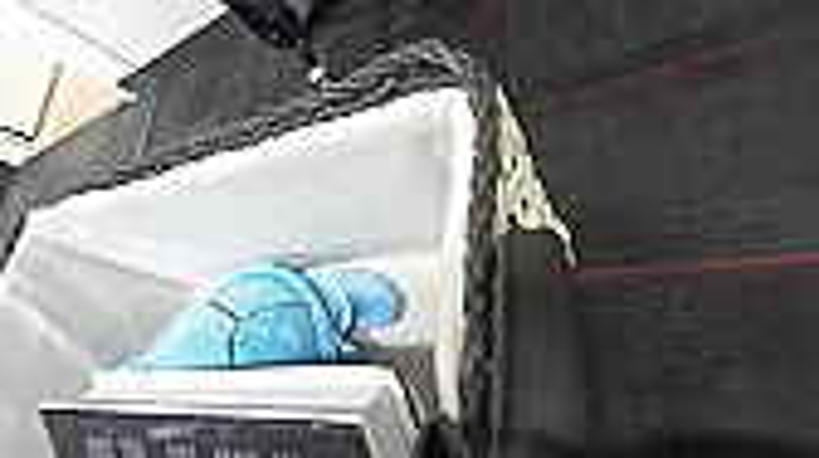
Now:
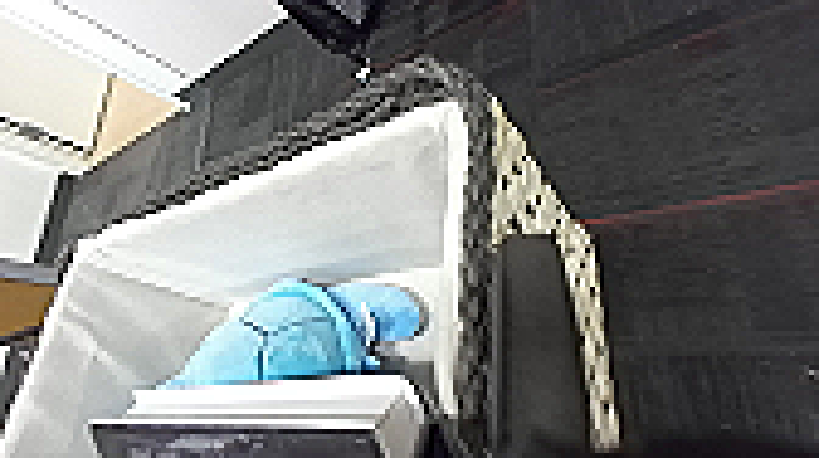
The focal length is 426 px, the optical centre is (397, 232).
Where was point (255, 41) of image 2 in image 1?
[200, 31]
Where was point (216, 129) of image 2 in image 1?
[161, 123]
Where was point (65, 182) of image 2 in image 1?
[5, 172]
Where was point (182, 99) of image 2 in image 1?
[128, 89]
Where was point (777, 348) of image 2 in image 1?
out of view
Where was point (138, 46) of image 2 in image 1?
[69, 26]
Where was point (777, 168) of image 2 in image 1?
[796, 230]
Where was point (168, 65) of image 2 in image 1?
[106, 50]
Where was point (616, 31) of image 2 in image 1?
[605, 45]
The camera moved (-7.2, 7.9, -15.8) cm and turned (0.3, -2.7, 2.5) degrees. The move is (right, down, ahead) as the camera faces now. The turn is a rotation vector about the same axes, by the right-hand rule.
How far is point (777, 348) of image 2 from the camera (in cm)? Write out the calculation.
Same point in image 1: out of view, so can't triangulate
Depth by eye ≈ 61.2 cm
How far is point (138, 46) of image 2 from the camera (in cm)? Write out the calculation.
Same point in image 1: (69, 26)
Lens distortion: small
Corrected for the turn = (69, 26) rotated by (-0.3, 2.7, -2.5) degrees = (92, 49)
Disparity in x = 92 - 138 = -46 px
Pixels from centre = 92 - 397 = -305 px
Depth = (focal length * move right - pixels from centre * move ahead) / disparity = (426 * (-7.2) - (-305) * (-15.8)) / (-46) = (-3067.2 - 4819) / (-46) = -7886.2 / (-46) = 171.4 cm
